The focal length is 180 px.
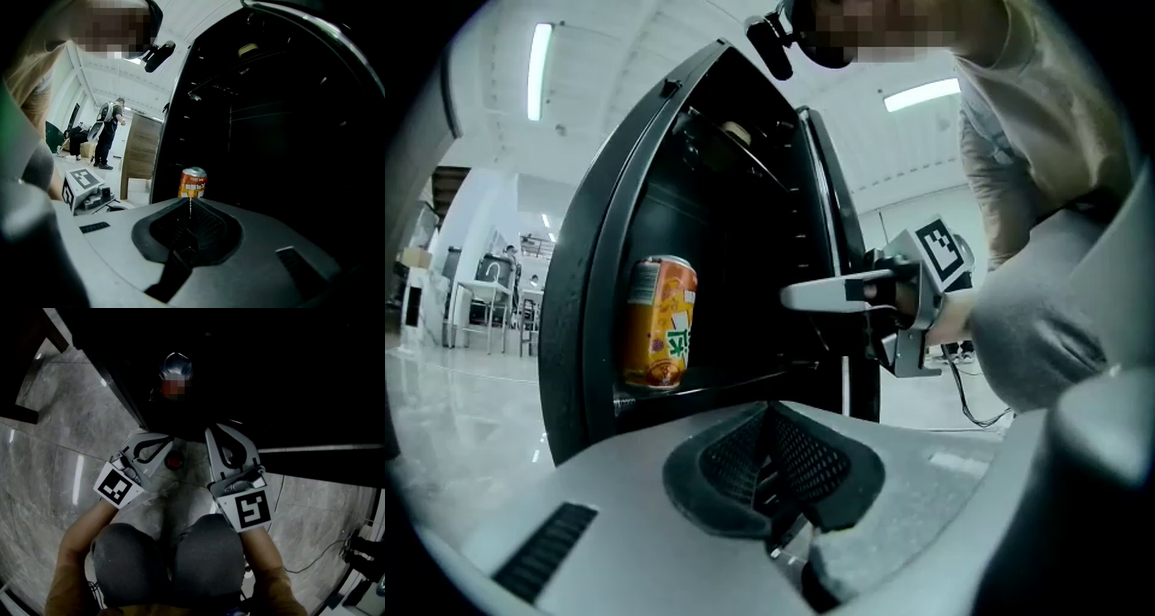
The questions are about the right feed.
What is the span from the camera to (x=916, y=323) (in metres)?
0.132

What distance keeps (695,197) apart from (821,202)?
326 mm

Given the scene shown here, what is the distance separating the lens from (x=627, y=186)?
0.079m

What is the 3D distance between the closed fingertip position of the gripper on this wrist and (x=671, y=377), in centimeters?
9.6

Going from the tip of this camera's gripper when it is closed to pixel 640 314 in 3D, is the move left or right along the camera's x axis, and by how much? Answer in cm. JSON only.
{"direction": "left", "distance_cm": 11.2}

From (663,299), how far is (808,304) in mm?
123

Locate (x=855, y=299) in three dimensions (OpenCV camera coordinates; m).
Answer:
(0.075, -0.009, 0.148)

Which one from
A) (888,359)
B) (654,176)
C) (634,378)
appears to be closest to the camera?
(634,378)

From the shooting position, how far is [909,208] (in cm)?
250.9

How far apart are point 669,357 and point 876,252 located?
23.7 cm

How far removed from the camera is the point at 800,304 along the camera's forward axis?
0.523ft

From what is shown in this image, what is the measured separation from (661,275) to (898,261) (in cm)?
20.7

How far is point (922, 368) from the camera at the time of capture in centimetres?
14.8

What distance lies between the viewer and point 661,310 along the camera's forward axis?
0.449 feet

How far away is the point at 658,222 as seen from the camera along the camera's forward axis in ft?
1.159

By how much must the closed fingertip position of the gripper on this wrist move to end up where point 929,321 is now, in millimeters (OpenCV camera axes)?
(133, -42, 19)

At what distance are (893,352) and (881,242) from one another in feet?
11.523

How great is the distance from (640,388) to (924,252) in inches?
10.57

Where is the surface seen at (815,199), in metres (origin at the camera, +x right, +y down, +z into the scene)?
(0.104, -0.244, 0.366)

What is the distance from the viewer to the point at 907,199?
8.196 ft

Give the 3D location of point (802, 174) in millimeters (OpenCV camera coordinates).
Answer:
(84, -341, 394)

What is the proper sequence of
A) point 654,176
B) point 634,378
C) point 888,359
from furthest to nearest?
1. point 654,176
2. point 888,359
3. point 634,378

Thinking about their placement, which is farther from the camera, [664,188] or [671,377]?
[664,188]

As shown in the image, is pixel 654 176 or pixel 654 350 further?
pixel 654 176

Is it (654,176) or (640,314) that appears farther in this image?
(654,176)

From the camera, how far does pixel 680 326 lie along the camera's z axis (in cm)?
14.9
